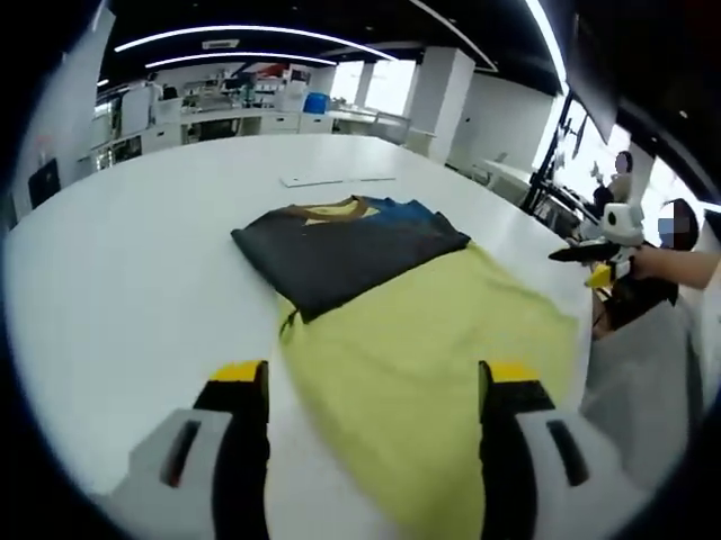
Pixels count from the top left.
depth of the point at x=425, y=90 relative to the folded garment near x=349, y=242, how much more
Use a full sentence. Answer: Taking the folded garment near x=349, y=242 as the reference, the point at x=425, y=90 is farther away by 3.257 metres.
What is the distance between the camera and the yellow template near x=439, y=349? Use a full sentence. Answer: The camera sees the yellow template near x=439, y=349 at a depth of 0.204 metres.
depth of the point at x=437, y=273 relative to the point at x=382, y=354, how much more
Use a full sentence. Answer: Along the optical axis, the point at x=437, y=273 is offset behind the point at x=382, y=354 by 0.107 metres.
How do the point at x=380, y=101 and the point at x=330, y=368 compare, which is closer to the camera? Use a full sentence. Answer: Of the point at x=380, y=101 and the point at x=330, y=368, the lower depth value goes to the point at x=330, y=368.
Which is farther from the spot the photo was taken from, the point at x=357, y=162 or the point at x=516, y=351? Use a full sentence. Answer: For the point at x=357, y=162 versus the point at x=516, y=351, the deeper object is the point at x=357, y=162.
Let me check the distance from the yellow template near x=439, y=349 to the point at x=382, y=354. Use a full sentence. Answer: The distance of the yellow template near x=439, y=349 from the point at x=382, y=354 is about 0.057 metres.
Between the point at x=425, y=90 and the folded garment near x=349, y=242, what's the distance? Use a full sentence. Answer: distance from the point at x=425, y=90 to the folded garment near x=349, y=242 is roughly 4.754 metres
